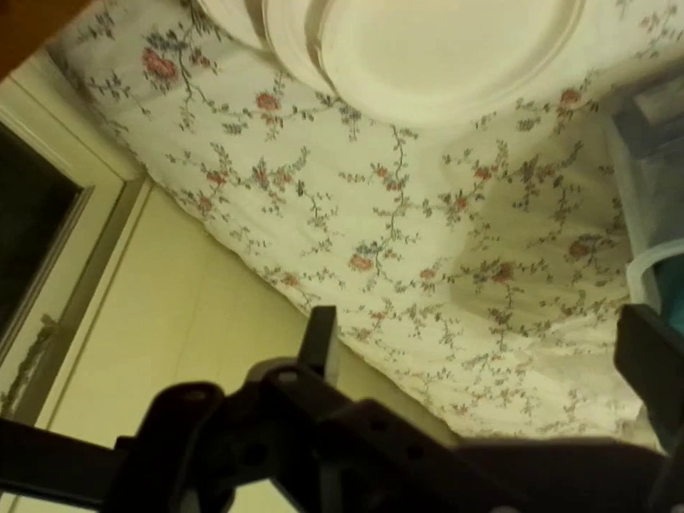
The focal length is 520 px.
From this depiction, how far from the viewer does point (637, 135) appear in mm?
546

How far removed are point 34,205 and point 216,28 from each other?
0.341 m

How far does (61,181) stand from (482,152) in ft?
1.762

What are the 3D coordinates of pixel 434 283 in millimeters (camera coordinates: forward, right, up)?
(796, 144, -41)

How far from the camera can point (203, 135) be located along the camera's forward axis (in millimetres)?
611

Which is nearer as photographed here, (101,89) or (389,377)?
(101,89)

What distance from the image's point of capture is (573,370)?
0.947m

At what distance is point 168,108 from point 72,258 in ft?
0.736

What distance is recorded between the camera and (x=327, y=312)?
0.491ft

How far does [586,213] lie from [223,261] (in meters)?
0.519

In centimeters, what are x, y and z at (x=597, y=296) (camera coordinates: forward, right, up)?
(80.8, 40.9, -6.5)

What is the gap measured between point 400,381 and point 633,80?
649 mm

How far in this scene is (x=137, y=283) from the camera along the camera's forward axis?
0.671 meters

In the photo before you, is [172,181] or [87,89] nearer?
[87,89]

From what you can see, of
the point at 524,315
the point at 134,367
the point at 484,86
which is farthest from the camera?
the point at 524,315

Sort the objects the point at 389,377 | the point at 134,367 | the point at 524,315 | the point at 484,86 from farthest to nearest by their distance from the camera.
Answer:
the point at 389,377 > the point at 524,315 > the point at 134,367 > the point at 484,86

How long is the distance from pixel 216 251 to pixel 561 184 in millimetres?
487

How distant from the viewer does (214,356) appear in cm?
72.8

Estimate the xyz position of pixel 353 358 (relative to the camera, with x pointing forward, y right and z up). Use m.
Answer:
(0.985, 0.023, -0.192)

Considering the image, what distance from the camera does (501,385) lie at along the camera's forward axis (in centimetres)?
98.5

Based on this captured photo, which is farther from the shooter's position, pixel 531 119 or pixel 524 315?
pixel 524 315

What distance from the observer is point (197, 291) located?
73.2cm

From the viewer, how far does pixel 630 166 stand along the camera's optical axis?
530 mm
